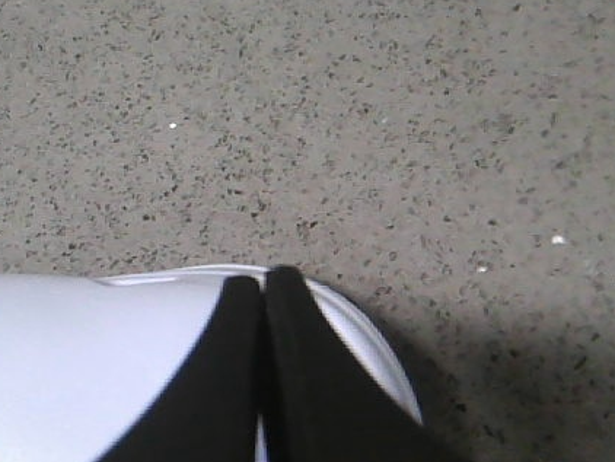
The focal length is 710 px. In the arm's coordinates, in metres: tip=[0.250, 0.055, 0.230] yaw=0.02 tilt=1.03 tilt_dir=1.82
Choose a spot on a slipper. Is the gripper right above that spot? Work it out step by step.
Slipper: pixel (2, 392)
Where the gripper would land: (408, 458)
Offset right in the picture ≈ -0.095 m
Offset up in the picture ≈ 0.015 m
Picture right, in the arm's axes = (cos(yaw), sin(yaw)) = (cos(0.02), sin(0.02)) = (1.000, 0.020)
Picture up, in the arm's axes = (-sin(yaw), cos(yaw)) = (-0.020, 1.000)
Move = offset right · picture right + offset up · picture up = -0.095 · (1.000, 0.020) + 0.015 · (-0.020, 1.000) = (-0.095, 0.013) m
Goal = tip + move = (0.250, 0.055) + (-0.095, 0.013) = (0.155, 0.068) m
Distance to move = √((-0.095)² + 0.013²) = 0.096 m
Lined up (within 0.02 m)? 0.096 ≥ 0.02, so no
